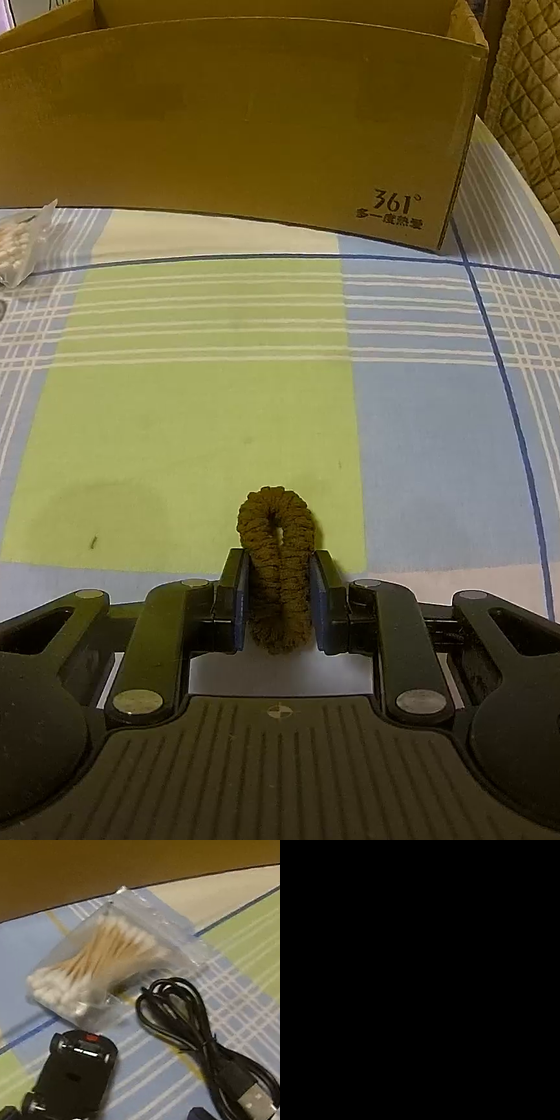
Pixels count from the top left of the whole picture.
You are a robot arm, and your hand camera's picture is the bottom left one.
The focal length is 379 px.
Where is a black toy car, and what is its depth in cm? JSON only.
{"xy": [69, 1087], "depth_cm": 16.3}
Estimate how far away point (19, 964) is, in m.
0.23
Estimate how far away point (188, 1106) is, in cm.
18.2
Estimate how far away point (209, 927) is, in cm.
25.2
